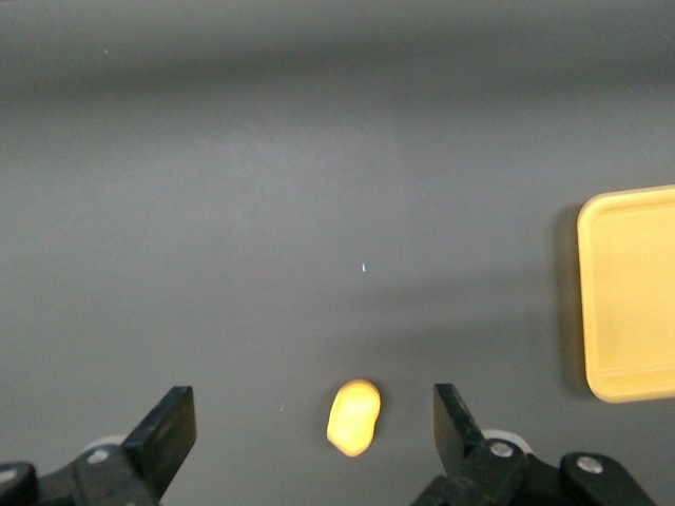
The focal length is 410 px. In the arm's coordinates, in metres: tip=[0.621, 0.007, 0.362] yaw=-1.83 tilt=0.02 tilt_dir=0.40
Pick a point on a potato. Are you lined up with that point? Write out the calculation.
Potato: pixel (353, 419)
Where the gripper would land: (336, 284)
Offset right in the image ≈ 0.019 m
Offset up in the image ≈ -0.164 m
Image right, in the arm's axes = (cos(yaw), sin(yaw)) = (cos(-1.83), sin(-1.83)) = (-0.256, -0.967)
Image up, in the arm's axes = (-sin(yaw), cos(yaw)) = (0.967, -0.256)
Move = offset right · image right + offset up · image up = 0.019 · (-0.256, -0.967) + (-0.164) · (0.967, -0.256) = (-0.163, 0.024) m
Goal = tip + move = (0.621, 0.007) + (-0.163, 0.024) = (0.458, 0.031) m
Distance to move = √((-0.163)² + 0.024²) = 0.165 m
Lined up (within 0.02 m)? 0.165 ≥ 0.02, so no
